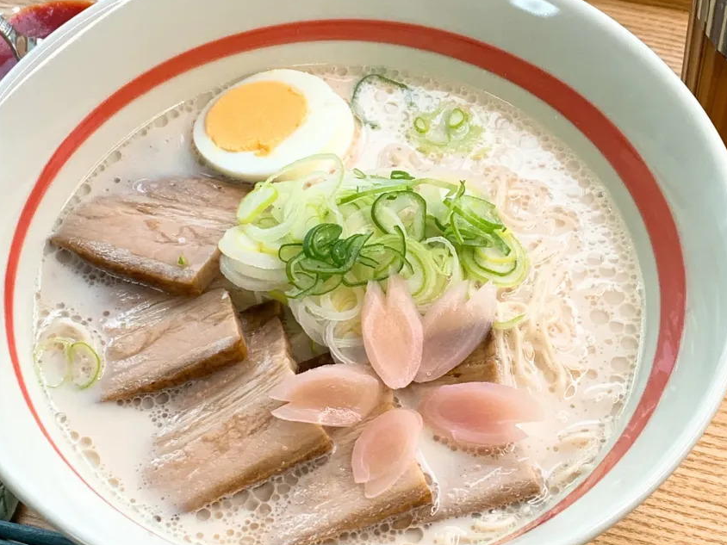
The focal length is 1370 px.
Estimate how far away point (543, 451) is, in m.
0.334
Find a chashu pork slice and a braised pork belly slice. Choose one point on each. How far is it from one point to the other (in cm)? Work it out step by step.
Chashu pork slice: at (233, 427), depth ≈ 33.4 cm
Braised pork belly slice: at (156, 232), depth ≈ 36.6 cm
Offset across the image ≈ 5.4 cm
Depth offset = 36.6 - 33.4 = 3.2 cm
Straight-line distance = sqrt(offset across the image^2 + depth offset^2) = sqrt(5.4^2 + 3.2^2) = 6.3 cm
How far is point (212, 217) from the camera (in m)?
0.369
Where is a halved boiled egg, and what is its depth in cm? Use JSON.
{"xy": [273, 123], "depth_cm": 38.2}
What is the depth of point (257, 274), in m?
0.350
